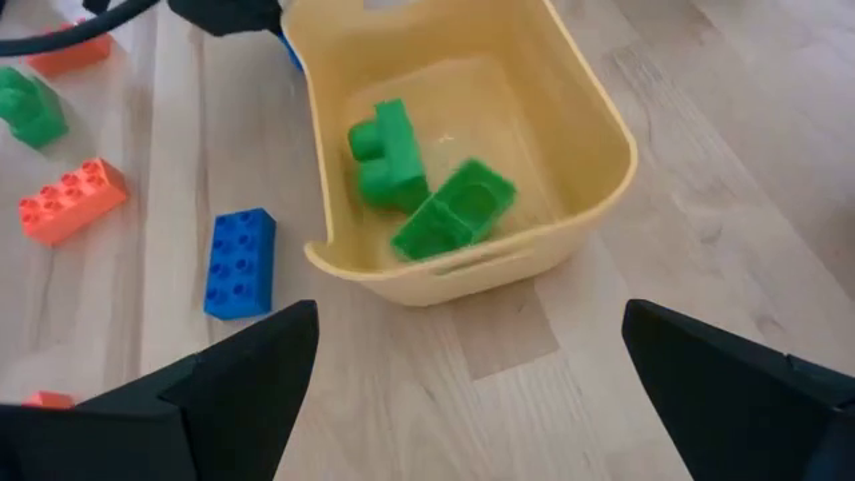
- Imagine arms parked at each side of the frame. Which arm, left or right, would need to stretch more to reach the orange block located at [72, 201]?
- Right.
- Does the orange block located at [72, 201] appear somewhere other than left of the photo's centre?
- No.
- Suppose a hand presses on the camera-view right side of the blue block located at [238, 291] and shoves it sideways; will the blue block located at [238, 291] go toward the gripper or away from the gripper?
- Away from the gripper.
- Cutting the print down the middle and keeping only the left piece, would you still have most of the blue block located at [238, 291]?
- Yes.
